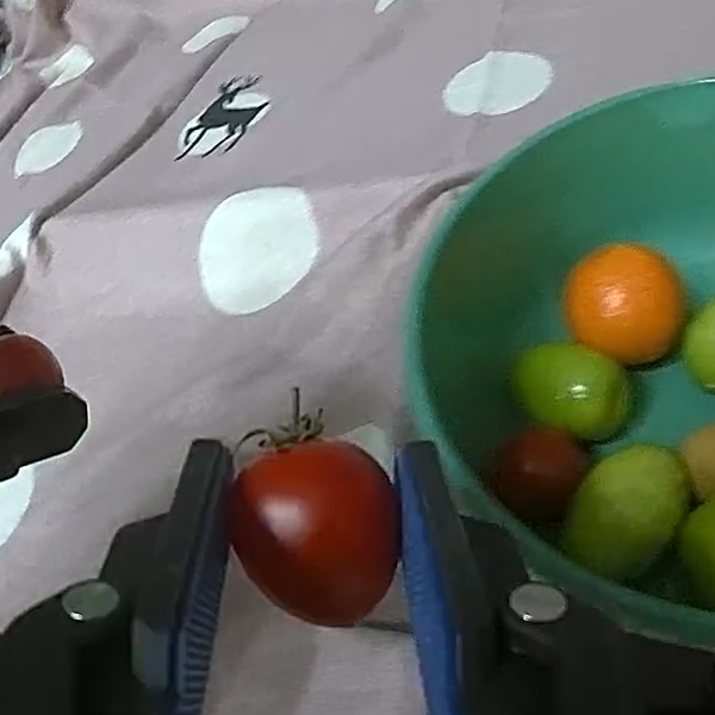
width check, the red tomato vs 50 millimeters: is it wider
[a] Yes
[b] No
b

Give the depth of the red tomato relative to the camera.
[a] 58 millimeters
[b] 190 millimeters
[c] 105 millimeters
c

